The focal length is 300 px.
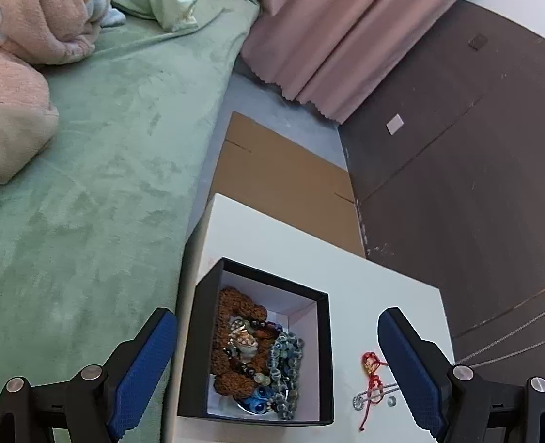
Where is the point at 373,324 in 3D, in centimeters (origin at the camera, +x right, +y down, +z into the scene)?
(12.7, 13.0, 34.5)

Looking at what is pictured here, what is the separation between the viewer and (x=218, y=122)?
1164 mm

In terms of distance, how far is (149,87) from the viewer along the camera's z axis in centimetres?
37.4

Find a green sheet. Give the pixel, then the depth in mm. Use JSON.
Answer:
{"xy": [80, 208], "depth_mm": 224}

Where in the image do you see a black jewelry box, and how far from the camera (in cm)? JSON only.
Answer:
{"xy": [256, 346], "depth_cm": 22.5}

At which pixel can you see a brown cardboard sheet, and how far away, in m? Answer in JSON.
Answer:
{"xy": [273, 184], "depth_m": 1.124}

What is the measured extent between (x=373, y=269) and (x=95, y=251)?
1.157 feet

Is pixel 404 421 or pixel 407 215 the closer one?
pixel 404 421

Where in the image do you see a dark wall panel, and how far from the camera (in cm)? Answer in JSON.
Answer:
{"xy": [491, 135], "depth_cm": 78.8}

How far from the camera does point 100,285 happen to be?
203 mm

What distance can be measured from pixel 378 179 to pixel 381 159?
0.352 ft

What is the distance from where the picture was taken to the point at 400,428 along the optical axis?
0.269 m

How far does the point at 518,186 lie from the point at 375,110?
970mm

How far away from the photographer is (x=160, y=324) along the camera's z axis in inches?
3.76

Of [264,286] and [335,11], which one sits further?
[335,11]

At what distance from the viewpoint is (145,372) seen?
78 mm

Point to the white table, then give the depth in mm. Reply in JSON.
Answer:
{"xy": [390, 281], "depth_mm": 415}

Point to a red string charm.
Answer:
(371, 371)

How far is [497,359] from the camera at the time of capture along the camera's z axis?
54.7 centimetres

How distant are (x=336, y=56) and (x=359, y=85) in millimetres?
220

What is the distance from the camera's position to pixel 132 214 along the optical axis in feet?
0.837

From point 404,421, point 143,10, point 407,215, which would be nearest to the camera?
point 404,421

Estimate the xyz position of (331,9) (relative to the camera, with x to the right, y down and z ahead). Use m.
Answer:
(0.280, -1.031, 1.161)
